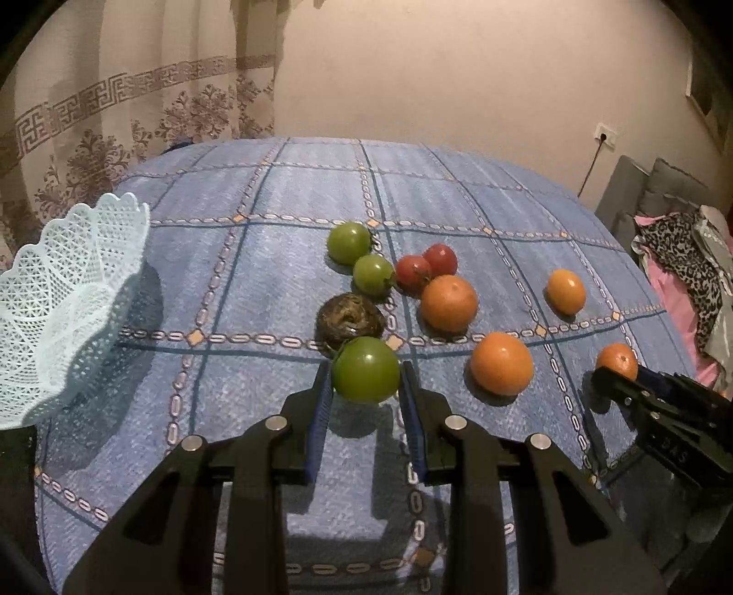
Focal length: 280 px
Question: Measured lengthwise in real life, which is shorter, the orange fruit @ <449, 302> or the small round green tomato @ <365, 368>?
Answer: small round green tomato

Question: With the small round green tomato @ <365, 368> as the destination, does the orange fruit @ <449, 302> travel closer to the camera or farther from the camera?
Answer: closer

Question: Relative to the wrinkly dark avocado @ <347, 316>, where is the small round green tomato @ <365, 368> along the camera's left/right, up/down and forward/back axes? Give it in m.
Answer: 0.010 right; 0.018 down; 0.049 back

